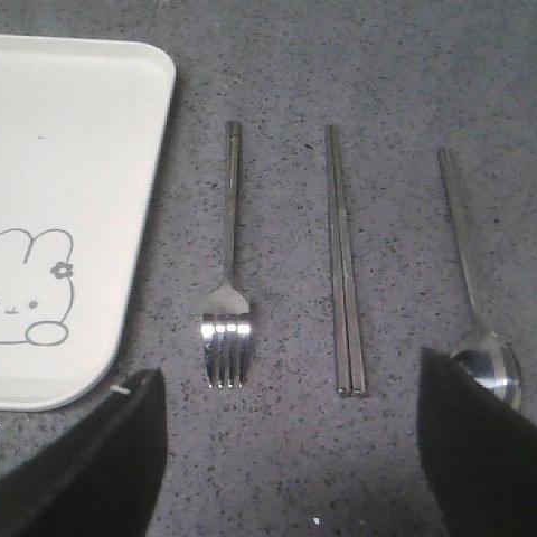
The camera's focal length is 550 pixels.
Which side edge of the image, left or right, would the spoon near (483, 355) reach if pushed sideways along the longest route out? Left
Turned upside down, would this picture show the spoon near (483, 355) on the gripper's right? No
